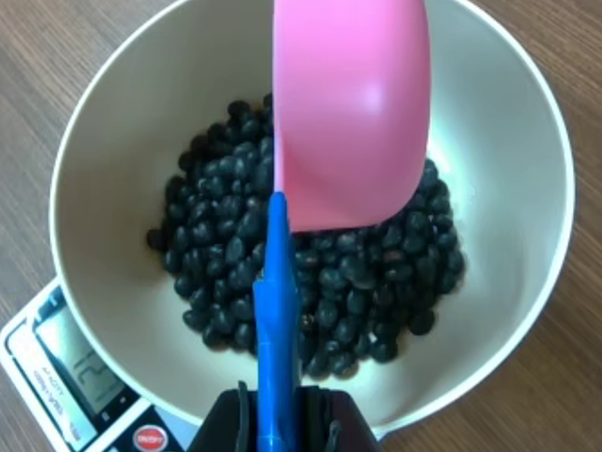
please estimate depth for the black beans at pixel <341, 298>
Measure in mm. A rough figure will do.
216mm
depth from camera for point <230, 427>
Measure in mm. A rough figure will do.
78mm
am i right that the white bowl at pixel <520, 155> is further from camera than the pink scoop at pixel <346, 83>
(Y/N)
Y
